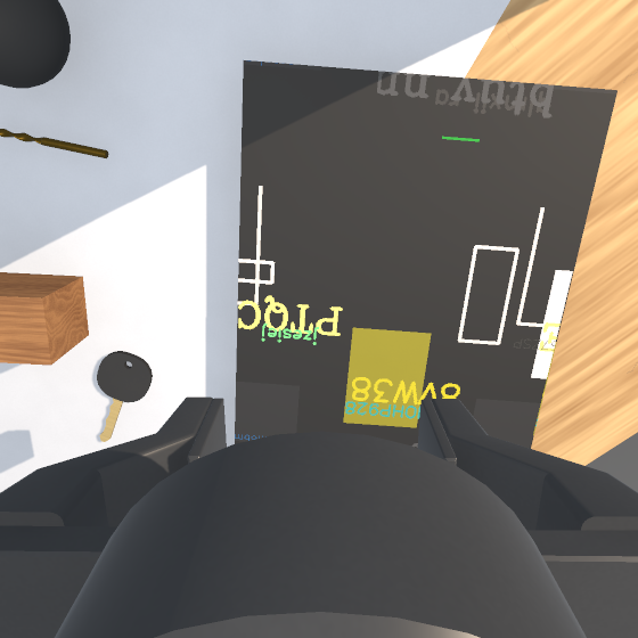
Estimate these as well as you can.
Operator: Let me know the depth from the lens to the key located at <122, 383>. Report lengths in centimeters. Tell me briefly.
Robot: The key located at <122, 383> sits about 26 centimeters away.
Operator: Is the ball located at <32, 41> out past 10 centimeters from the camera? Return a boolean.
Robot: True
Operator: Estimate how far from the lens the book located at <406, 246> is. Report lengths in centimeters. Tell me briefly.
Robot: The book located at <406, 246> sits about 23 centimeters away.
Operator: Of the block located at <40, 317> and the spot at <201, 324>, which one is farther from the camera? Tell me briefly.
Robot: It's the spot at <201, 324>.
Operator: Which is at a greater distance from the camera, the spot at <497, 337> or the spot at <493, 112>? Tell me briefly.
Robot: It's the spot at <497, 337>.
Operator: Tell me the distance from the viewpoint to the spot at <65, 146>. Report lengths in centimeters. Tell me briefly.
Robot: Its depth is about 22 centimeters.
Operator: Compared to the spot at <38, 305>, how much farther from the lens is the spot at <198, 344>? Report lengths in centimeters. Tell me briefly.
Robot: About 5 centimeters further away.
